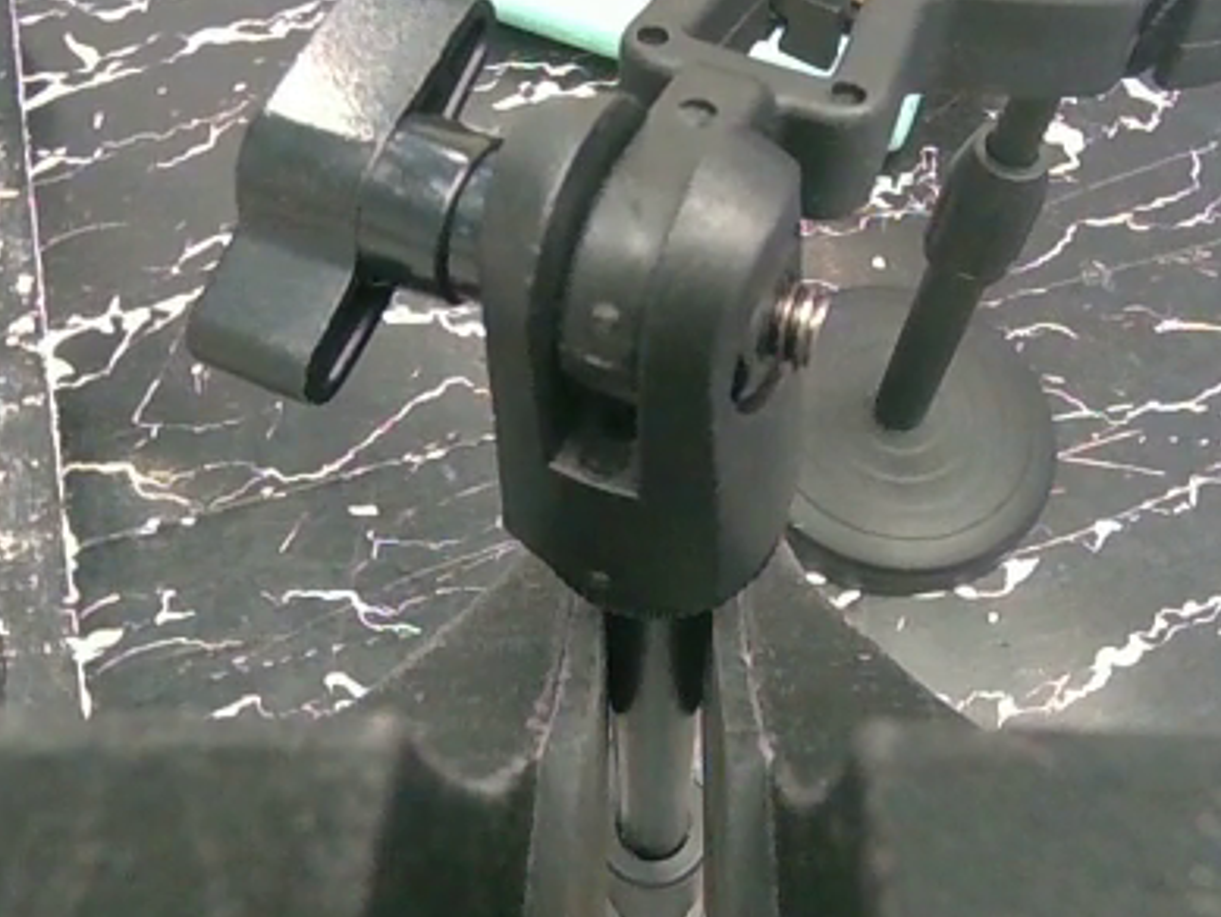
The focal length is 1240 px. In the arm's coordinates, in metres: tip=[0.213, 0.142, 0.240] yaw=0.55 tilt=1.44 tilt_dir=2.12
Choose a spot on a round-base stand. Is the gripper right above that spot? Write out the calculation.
Round-base stand: at (902, 513)
Where the gripper would land: (664, 509)
Error right in the picture ~ 0.083 m
Error up in the picture ~ 0.101 m
Picture right, in the arm's axes = (cos(yaw), sin(yaw)) = (cos(0.55), sin(0.55)) = (0.853, 0.523)
Picture up, in the arm's axes = (-sin(yaw), cos(yaw)) = (-0.523, 0.853)
Move = error right * picture right + error up * picture up = 0.083 * (0.853, 0.523) + 0.101 * (-0.523, 0.853) = (0.018, 0.130) m
Goal = tip + move = (0.213, 0.142) + (0.018, 0.130) = (0.231, 0.272) m
Length of the move = sqrt(0.018**2 + 0.130**2) = 0.131 m
Lined up (within 0.02 m)? 0.131 >= 0.02, so no
